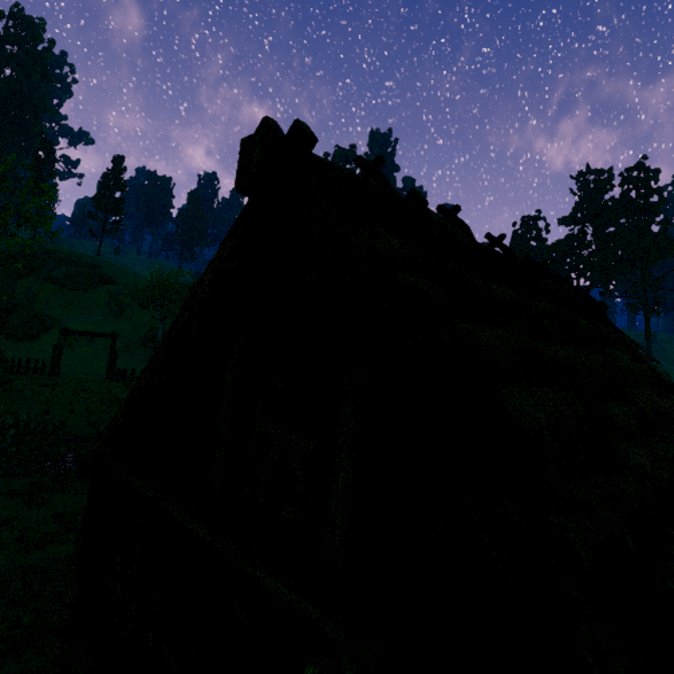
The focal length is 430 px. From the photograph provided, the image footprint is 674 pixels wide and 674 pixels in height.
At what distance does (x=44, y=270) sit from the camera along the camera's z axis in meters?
60.4

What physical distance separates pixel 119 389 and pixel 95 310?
31.1 meters

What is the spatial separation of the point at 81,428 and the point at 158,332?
25508mm

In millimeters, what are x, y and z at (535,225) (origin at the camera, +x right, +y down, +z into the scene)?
(33845, -18986, 69615)

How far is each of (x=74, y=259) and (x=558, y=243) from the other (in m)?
70.3

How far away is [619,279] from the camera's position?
64.9m

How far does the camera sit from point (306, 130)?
428cm

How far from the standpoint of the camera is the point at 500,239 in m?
7.86

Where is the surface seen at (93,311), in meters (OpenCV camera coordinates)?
(-32.37, -3.60, 59.91)

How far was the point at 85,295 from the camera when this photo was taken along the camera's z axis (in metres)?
60.9

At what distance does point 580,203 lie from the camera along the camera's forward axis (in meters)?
65.5

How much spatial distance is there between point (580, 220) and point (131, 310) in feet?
232

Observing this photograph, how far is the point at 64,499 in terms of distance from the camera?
607 inches

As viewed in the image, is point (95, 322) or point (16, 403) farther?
point (95, 322)

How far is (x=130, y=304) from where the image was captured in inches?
2517

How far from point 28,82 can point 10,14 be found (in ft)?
32.9

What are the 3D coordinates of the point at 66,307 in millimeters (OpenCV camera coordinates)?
(-35143, -4055, 58804)

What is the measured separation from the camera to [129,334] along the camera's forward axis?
56.9m

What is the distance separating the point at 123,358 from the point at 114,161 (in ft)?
122
